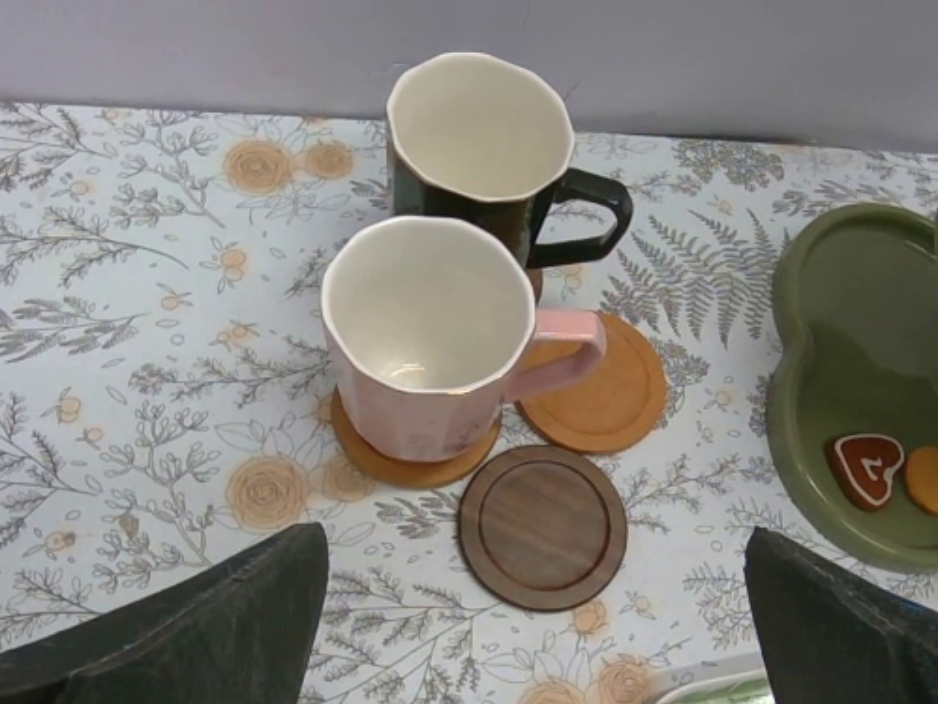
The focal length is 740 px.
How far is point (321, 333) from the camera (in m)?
0.40
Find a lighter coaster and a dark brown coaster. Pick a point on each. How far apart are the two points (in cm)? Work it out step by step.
Lighter coaster: pixel (597, 395), depth ~ 41.7 cm
Dark brown coaster: pixel (543, 528), depth ~ 38.6 cm
Offset in the image plane ~ 7.8 cm
Depth offset = 41.7 - 38.6 = 3.1 cm
Straight-line distance = sqrt(offset in the image plane**2 + depth offset**2) = sqrt(7.8**2 + 3.1**2) = 8.4 cm
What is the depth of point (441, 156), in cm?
35.2
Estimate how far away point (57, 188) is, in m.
0.41
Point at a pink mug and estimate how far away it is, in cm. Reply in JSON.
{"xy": [430, 336], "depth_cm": 36.9}
